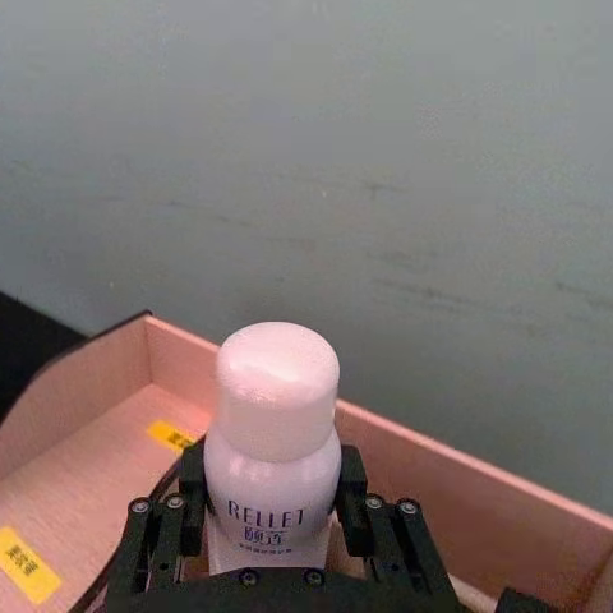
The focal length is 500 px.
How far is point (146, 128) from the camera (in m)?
0.394
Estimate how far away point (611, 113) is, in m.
0.217
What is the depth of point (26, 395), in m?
0.279
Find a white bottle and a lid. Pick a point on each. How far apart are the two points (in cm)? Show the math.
White bottle: at (271, 441), depth ≈ 13.1 cm
Lid: at (277, 367), depth ≈ 12.9 cm
Gap across the image ≈ 2.0 cm
Depth gap = 13.1 - 12.9 = 0.2 cm
Distance = sqrt(gap across the image^2 + depth gap^2) = sqrt(2.0^2 + 0.2^2) = 2.0 cm
